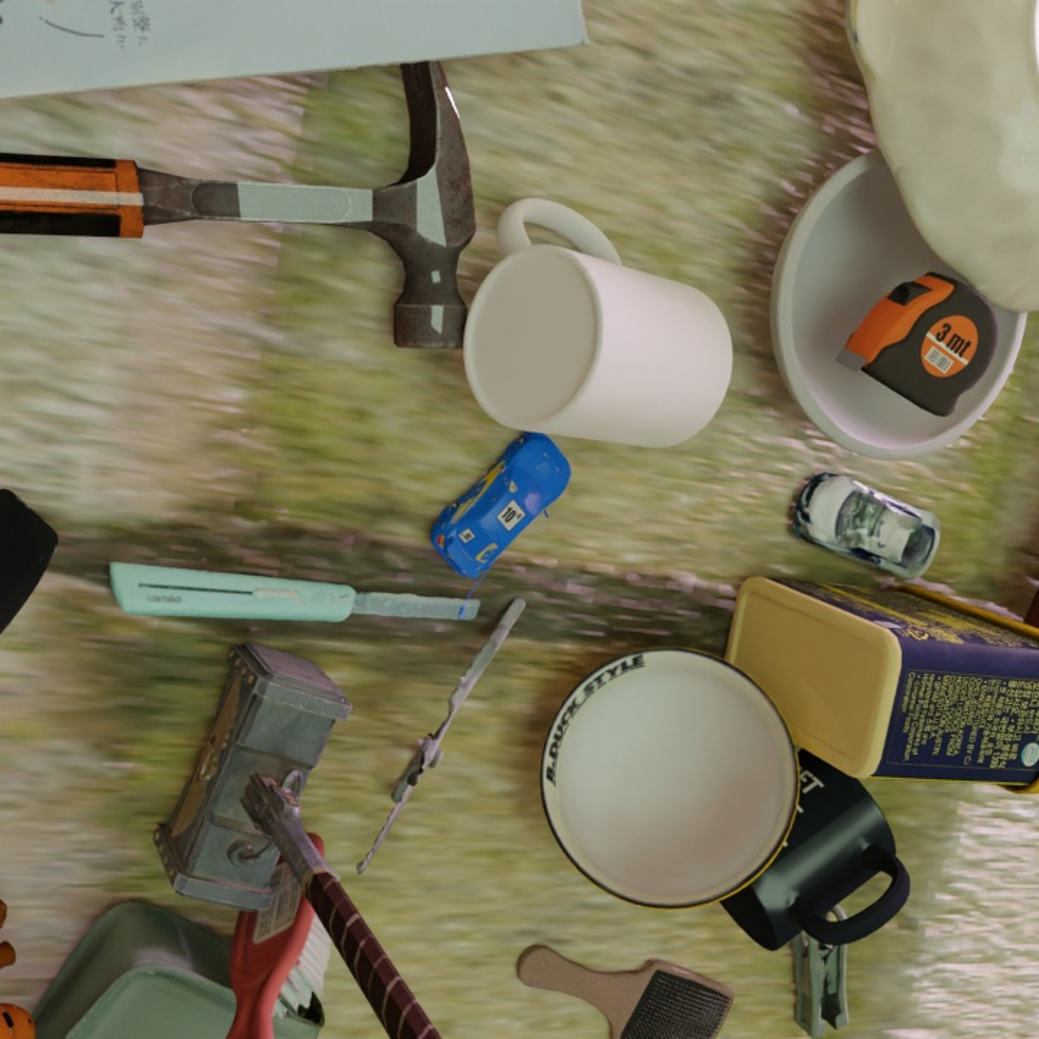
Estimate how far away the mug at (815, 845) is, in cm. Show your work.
Edge pixels: (856, 779), (768, 949)
Real size parallel to the image plane ≈ 9.5 cm
Apparent size = √((856 − 768)² + (949 − 779)²) = 191 px
Focal length ≈ 1320 px
Distance from the camera = focal length × real size ÷ apparent size = 1320 × 9.5 ÷ 191 = 65.7 cm
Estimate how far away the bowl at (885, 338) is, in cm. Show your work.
Edge pixels: (794, 219), (977, 421)
Real size parallel to the image plane ≈ 13.3 cm
Apparent size = √((977 − 794)² + (421 − 219)²) = 273 px
Distance from the camera = focal length × real size ÷ apparent size = 1320 × 13.3 ÷ 273 = 64.3 cm
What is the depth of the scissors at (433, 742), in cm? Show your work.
Edge pixels: (517, 599), (360, 874)
Real size parallel to the image plane ≈ 13.3 cm
Apparent size = √((517 − 360)² + (874 − 599)²) = 317 px
Distance from the camera = focal length × real size ÷ apparent size = 1320 × 13.3 ÷ 317 = 55.4 cm
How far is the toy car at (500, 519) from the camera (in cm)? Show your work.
Edge pixels: (556, 444), (447, 564)
Real size parallel to the image plane ≈ 7.1 cm
Apparent size = √((556 − 447)² + (564 − 444)²) = 162 px
Distance from the camera = focal length × real size ÷ apparent size = 1320 × 7.1 ÷ 162 = 57.9 cm
